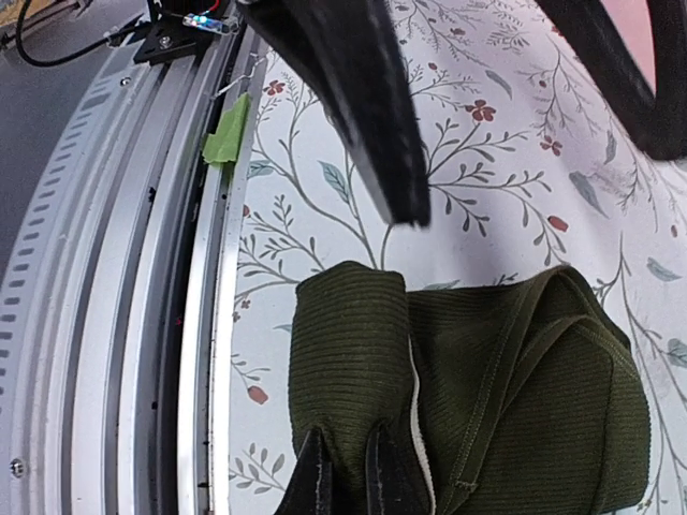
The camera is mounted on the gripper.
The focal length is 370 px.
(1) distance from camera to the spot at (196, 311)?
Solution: About 169 mm.
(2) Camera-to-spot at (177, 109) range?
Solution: About 219 mm.
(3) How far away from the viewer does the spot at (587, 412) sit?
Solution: About 107 mm.
